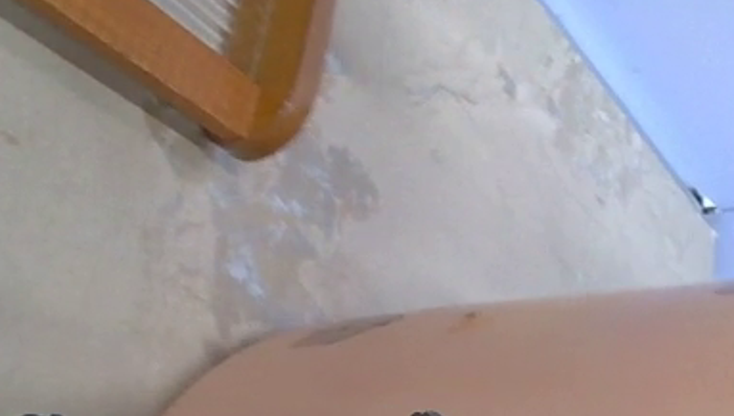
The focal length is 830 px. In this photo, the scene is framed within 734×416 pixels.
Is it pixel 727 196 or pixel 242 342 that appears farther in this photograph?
pixel 727 196

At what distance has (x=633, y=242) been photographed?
2.006 ft

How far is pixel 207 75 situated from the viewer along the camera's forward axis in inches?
9.94

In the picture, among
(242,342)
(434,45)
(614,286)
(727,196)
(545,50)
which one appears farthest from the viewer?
(727,196)

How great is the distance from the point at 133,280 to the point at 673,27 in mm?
456

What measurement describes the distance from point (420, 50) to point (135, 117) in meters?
0.181

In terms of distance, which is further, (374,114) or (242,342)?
(374,114)

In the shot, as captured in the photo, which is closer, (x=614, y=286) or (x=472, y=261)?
(x=472, y=261)

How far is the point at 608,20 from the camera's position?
58.6cm

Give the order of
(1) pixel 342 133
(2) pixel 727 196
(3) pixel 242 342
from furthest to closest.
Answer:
(2) pixel 727 196 → (1) pixel 342 133 → (3) pixel 242 342

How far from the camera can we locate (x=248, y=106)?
0.265 m

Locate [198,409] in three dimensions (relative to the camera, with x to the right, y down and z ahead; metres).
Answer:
(-0.051, 0.060, 0.240)

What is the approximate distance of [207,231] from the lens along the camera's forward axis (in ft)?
0.909

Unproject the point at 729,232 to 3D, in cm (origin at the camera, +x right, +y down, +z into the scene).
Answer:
(34.5, 2.7, 83.6)

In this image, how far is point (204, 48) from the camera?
251 millimetres

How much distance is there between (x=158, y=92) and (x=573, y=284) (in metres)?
0.343

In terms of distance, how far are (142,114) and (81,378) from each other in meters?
0.086

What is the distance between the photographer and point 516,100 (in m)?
0.483

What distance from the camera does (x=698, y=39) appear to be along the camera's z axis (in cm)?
59.5

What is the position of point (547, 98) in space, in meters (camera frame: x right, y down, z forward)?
(0.105, -0.064, 0.517)

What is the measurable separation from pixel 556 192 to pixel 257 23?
27.7cm

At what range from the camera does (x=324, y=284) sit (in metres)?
0.324

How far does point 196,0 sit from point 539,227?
0.888 feet
